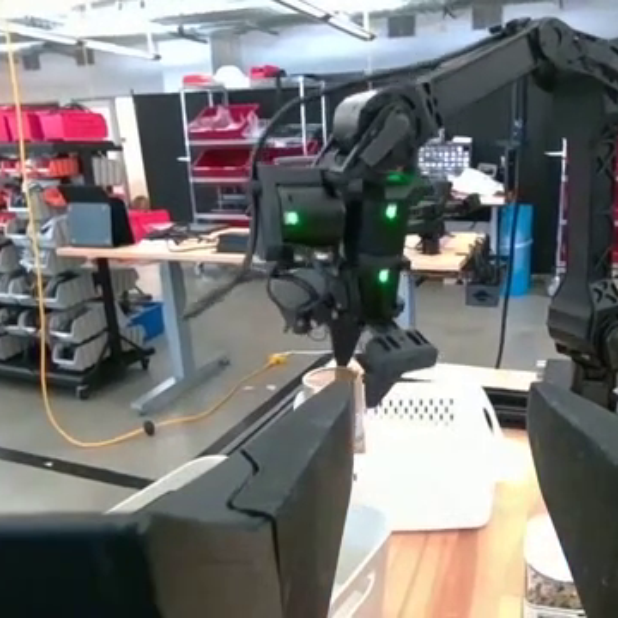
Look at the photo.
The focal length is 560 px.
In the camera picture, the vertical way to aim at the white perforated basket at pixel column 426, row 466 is down.
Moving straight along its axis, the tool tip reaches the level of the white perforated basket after 12.0 inches.
